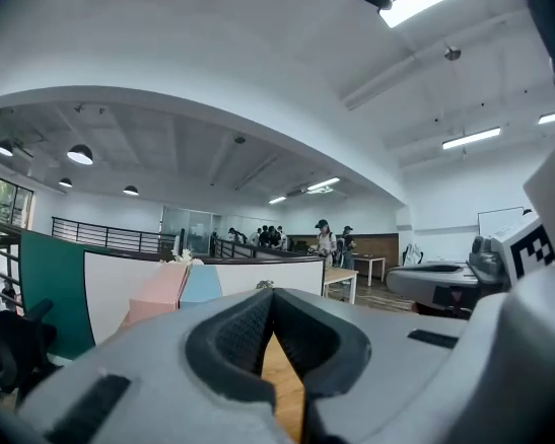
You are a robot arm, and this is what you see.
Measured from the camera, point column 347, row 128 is 2.06 m away.
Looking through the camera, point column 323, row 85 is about 1.84 m away.
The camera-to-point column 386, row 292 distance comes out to 3.09 m.
